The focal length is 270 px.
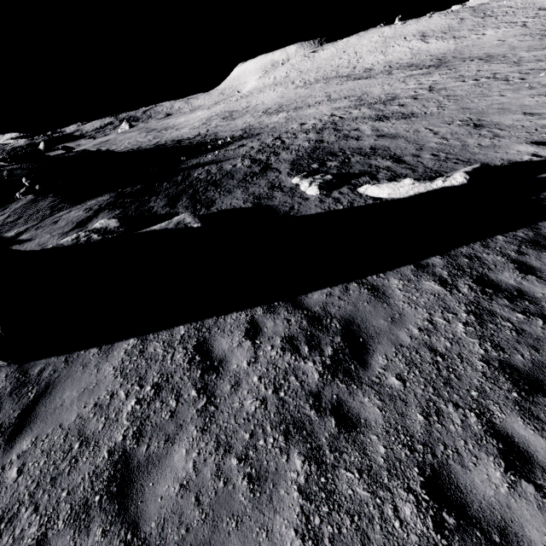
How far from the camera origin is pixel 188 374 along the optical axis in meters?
4.89

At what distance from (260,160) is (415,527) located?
17270 millimetres

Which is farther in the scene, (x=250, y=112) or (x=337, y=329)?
(x=250, y=112)

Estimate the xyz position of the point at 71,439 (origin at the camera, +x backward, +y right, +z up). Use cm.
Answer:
(-427, -316, -261)

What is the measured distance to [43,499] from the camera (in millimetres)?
3678

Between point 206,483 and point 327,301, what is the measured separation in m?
3.73

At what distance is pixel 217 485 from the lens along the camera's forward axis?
351cm

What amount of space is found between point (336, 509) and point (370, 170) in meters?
12.2

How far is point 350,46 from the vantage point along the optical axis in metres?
61.5

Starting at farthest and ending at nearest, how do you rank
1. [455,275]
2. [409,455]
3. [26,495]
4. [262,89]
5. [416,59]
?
[262,89]
[416,59]
[455,275]
[26,495]
[409,455]

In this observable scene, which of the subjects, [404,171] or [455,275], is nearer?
[455,275]

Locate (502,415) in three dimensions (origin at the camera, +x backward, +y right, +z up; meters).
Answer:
(-3.64, 3.06, -1.90)

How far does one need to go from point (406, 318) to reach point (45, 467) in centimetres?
629

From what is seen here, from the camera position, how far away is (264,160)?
16.8 metres

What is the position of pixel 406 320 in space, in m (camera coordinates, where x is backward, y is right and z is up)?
(-5.13, 2.51, -0.89)

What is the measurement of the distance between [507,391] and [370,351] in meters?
1.87

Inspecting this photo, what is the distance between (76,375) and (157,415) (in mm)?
2143

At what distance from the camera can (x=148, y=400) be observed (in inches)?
181

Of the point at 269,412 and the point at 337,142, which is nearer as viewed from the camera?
the point at 269,412

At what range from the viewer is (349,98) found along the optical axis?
31.8 metres

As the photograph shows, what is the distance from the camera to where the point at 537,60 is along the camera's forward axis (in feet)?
77.1

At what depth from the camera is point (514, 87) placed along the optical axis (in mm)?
18844

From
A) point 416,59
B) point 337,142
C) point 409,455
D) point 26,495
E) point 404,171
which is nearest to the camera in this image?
point 409,455
